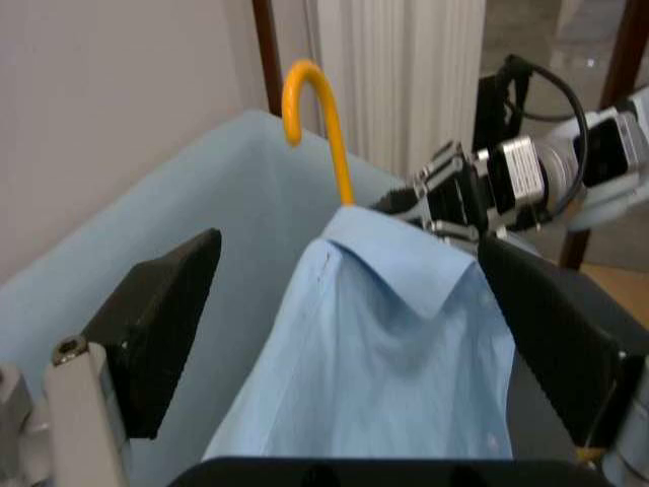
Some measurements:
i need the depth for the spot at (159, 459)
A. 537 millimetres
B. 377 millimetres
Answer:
A
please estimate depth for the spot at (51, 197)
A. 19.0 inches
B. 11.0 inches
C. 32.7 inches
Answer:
A
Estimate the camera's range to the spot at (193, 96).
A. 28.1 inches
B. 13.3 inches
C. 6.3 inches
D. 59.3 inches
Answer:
A
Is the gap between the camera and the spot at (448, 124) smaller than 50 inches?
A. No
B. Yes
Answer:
B
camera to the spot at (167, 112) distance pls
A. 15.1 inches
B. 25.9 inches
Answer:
B
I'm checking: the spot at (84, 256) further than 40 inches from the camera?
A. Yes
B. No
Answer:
B
